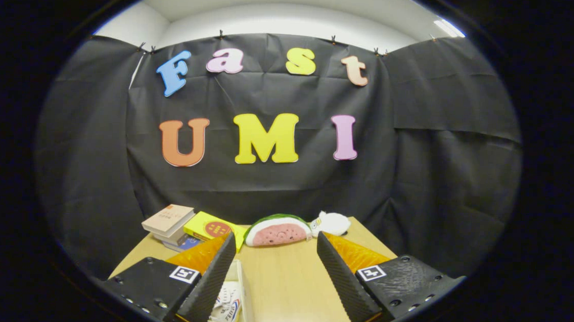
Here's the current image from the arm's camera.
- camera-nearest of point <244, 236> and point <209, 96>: point <244, 236>
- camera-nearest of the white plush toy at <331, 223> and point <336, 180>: the white plush toy at <331, 223>
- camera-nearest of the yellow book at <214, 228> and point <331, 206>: the yellow book at <214, 228>
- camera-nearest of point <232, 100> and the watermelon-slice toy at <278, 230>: the watermelon-slice toy at <278, 230>
